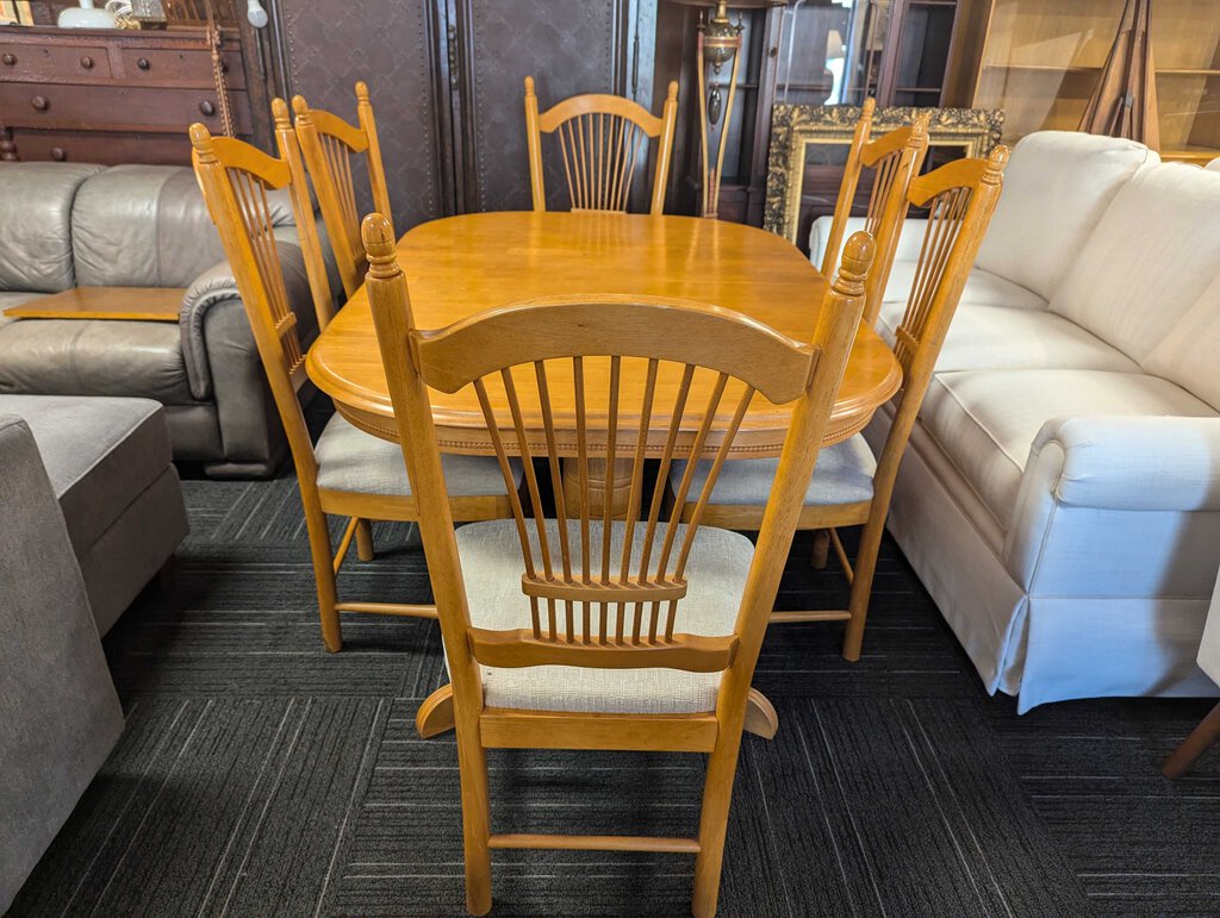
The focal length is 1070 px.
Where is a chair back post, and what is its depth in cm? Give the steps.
Location: (435, 541)
Opposite edges: (375, 213), (489, 906)
Apparent size = √((489 - 375)² + (906 - 213)²) = 702 px
Real size ≈ 84.6 cm
Depth = focal length × real size / apparent size = 1070 × 84.6 / 702 = 128.9 cm
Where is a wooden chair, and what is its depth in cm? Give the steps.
Location: (278, 343)
Opposite edges: (205, 129), (410, 611)
Apparent size = √((410 - 205)² + (611 - 129)²) = 524 px
Real size ≈ 93.6 cm
Depth = focal length × real size / apparent size = 1070 × 93.6 / 524 = 191.1 cm
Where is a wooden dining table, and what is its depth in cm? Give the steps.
Location: (595, 266)
Opposite edges: (336, 314), (867, 329)
Apparent size = √((867 - 336)² + (329 - 314)²) = 531 px
Real size ≈ 104.1 cm
Depth = focal length × real size / apparent size = 1070 × 104.1 / 531 = 209.8 cm
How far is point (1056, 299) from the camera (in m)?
2.827
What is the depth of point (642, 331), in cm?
112.0
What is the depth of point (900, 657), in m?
2.167
